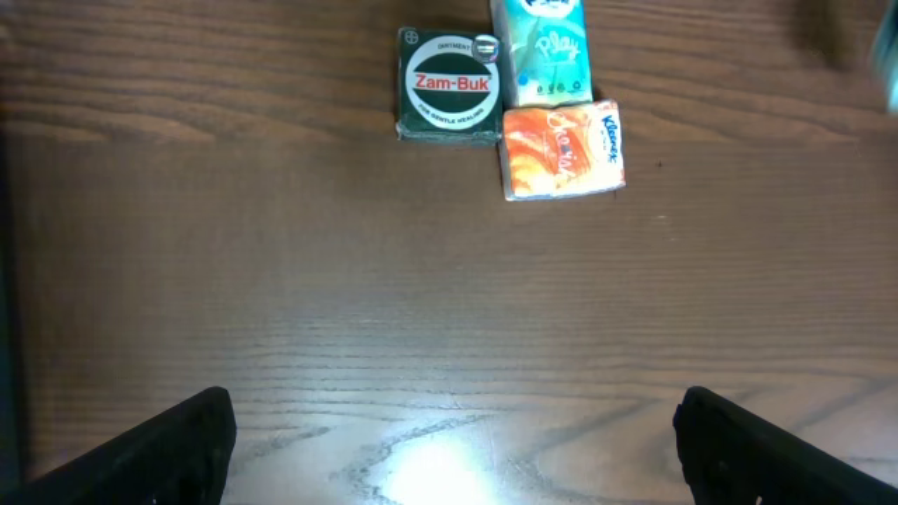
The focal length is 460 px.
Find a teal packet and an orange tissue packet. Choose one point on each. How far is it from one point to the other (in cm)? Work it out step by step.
Teal packet: at (538, 25), depth ~ 26.7 cm
Orange tissue packet: at (563, 142), depth ~ 27.3 cm
Gap in the image plane ~ 6.9 cm
Depth gap = 27.3 - 26.7 = 0.6 cm
Distance = sqrt(gap in the image plane**2 + depth gap**2) = sqrt(6.9**2 + 0.6**2) = 6.9 cm
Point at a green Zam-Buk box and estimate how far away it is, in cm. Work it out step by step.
Position in the image: (451, 91)
Opposite edges: (449, 142), (451, 32)
Size in the image = sqrt((451 - 449)**2 + (142 - 32)**2) = 110 px
True size ~ 6.5 cm
Distance from the camera = focal length * true size / size in the image = 460 * 6.5 / 110 = 27.2 cm
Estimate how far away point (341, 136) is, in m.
0.29
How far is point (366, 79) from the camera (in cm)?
28.7
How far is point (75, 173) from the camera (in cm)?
26.8
